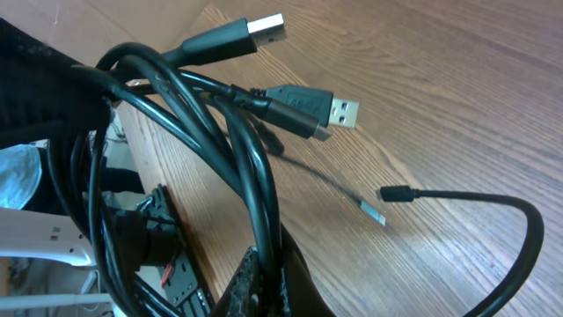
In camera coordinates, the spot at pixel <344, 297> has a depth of thirty-eight centimetres.
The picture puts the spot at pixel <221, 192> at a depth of fifty-five centimetres.
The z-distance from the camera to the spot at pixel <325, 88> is fifty-two centimetres.
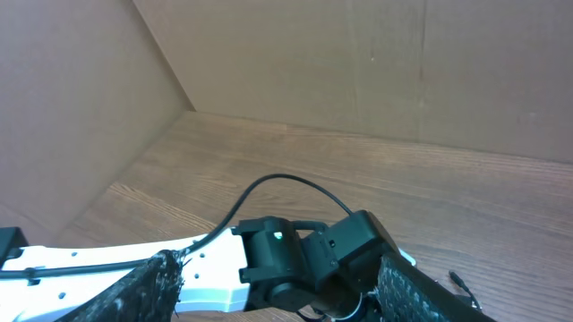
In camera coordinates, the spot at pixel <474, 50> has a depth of fifty-one centimetres.
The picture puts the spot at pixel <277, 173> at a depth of seventy-eight centimetres.
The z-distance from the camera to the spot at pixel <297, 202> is sixty-nine centimetres.
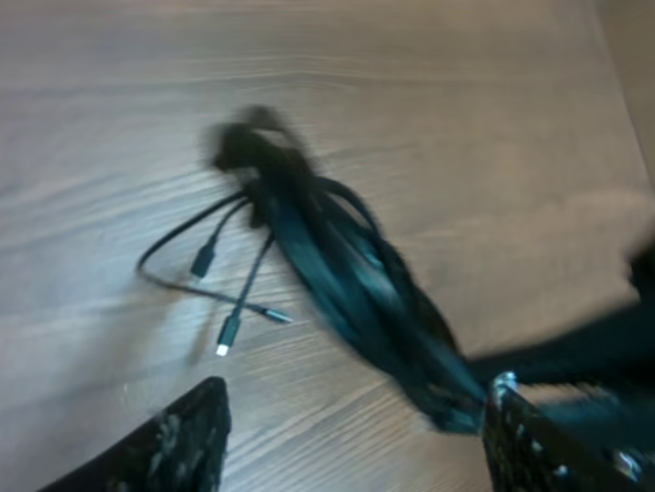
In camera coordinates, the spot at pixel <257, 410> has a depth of forty-six centimetres.
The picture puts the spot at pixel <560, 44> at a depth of seventy-six centimetres.
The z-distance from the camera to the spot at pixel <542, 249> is sixty-five centimetres.
